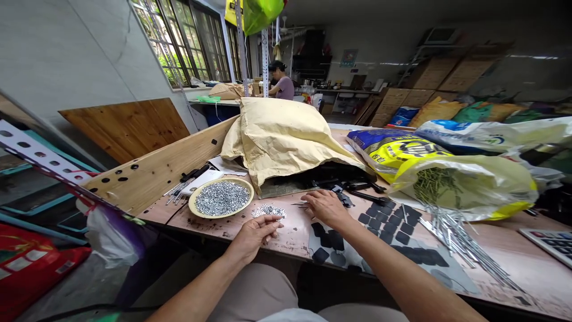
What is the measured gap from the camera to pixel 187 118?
1752 millimetres

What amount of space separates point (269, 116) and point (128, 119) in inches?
38.47

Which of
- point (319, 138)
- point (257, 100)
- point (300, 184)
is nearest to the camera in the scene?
point (300, 184)

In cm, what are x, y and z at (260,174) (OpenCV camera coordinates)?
(-6.3, 6.6, 47.5)

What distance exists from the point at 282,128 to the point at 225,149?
26.3 centimetres

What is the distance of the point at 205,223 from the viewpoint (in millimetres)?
379

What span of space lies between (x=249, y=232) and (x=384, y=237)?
35.3cm

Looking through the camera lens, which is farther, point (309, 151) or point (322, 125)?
point (322, 125)

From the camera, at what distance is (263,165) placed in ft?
1.753

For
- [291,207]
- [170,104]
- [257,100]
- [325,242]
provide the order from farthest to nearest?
[170,104] → [257,100] → [291,207] → [325,242]

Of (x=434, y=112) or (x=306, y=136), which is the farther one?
(x=434, y=112)

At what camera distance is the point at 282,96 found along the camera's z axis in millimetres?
1806

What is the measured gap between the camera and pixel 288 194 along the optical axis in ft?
1.580

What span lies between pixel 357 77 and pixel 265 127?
11.723 ft

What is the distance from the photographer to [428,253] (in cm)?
33.7

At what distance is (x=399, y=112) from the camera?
2027mm

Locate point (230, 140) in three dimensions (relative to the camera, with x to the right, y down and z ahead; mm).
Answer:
(-220, -113, 628)

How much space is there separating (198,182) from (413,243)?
2.154ft

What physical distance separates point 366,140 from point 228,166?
2.232ft

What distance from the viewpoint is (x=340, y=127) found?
1107mm

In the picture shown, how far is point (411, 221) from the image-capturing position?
0.410m

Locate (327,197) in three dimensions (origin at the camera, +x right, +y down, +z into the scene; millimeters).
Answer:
(125, 131, 362)

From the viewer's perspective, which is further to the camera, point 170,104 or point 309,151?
point 170,104
